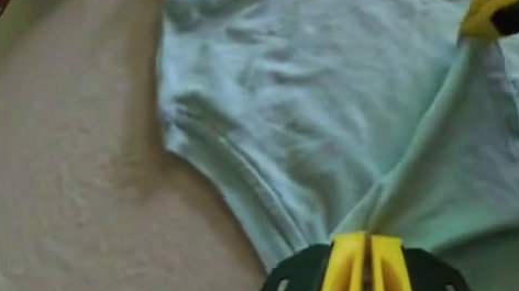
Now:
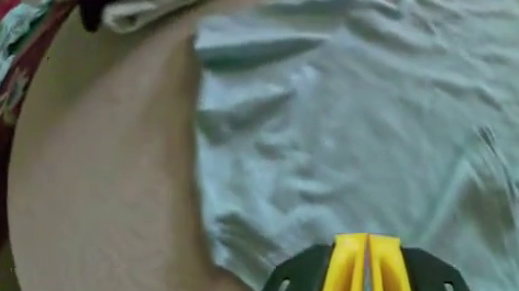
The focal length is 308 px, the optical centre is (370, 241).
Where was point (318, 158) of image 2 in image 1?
[296, 43]
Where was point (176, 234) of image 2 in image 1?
[129, 124]
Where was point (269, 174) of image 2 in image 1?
[240, 56]
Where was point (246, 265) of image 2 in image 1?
[203, 149]
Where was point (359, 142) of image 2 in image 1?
[343, 29]
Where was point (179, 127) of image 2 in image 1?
[147, 24]
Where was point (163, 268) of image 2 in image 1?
[110, 163]
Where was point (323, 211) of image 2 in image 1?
[298, 93]
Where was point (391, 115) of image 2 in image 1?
[380, 9]
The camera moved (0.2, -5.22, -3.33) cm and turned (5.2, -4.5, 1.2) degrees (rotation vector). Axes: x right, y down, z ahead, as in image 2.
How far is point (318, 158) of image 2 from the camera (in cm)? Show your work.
In image 1: (296, 43)
Lens distortion: too large to triangulate
Depth ≈ 22.5 cm
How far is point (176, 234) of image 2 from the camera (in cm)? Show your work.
In image 1: (129, 124)
Lens distortion: too large to triangulate
Depth ≈ 20.8 cm
